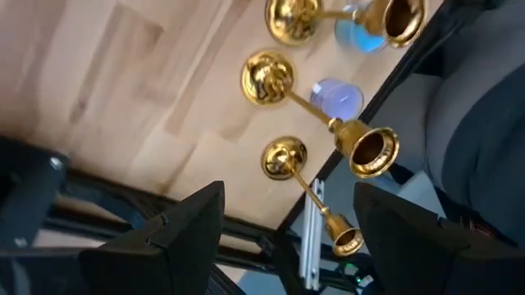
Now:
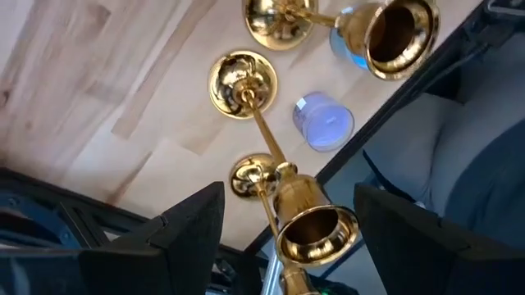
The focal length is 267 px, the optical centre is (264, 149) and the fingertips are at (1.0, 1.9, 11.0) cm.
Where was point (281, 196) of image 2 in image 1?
[341, 137]
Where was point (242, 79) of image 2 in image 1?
[269, 74]
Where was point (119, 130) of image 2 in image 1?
[169, 128]
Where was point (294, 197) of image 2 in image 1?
[349, 135]
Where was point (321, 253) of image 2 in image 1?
[377, 166]
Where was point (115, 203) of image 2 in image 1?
[167, 193]
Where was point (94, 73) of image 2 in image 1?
[150, 81]
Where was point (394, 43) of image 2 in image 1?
[399, 24]
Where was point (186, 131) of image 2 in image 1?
[223, 123]
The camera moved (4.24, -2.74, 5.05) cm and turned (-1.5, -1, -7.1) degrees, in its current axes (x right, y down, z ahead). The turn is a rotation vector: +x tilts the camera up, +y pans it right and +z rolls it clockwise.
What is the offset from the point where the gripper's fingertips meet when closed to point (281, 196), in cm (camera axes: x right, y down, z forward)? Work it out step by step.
Same point in image 1: (341, 137)
Lens distortion: small
Corrected for the turn = (341, 137) rotated by (1.5, 1, 7.1) degrees = (347, 140)
Disparity in x = 347 − 281 = 66 px
Pixels from centre = 347 − 264 = 83 px
Depth = (focal length × move right − pixels from centre × move ahead) / disparity = (267 × 4.24 − 83 × 5.05) / 66 = (1132.08 − 419.15) / 66 = 712.93 / 66 = 10.8 cm
Right of the camera = (x − centre x) × depth / focal length = (281 − 264) × 10.8 / 267 = 0.7 cm
Down from the camera = (y − centre y) × depth / focal length = (196 − 149) × 10.8 / 267 = 1.9 cm
From the fingertips = (right, down, depth) − fingertips = (0.7, 1.9, 10.8) − (1.0, 1.9, 11.0) = (-0.3, 0.0, -0.2) cm
Between the fingers? yes
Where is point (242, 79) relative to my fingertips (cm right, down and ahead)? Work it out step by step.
Same point in image 1: (269, 74)
Lens distortion: small
Corrected for the turn = (269, 74) rotated by (1.5, 1, 7.1) degrees = (283, 68)
Disparity in x = 283 − 242 = 41 px
Pixels from centre = 283 − 264 = 19 px
Depth = (focal length × move right − pixels from centre × move ahead) / disparity = (267 × 4.24 − 19 × 5.05) / 41 = (1132.08 − 95.95) / 41 = 1036.13 / 41 = 25.3 cm
Right of the camera = (x − centre x) × depth / focal length = (242 − 264) × 25.3 / 267 = -2.1 cm
Down from the camera = (y − centre y) × depth / focal length = (79 − 149) × 25.3 / 267 = -6.6 cm
From the fingertips = (right, down, depth) − fingertips = (-2.1, -6.6, 25.3) − (1.0, 1.9, 11.0) = (-3.1, -8.5, 14.3) cm
Between the fingers? no
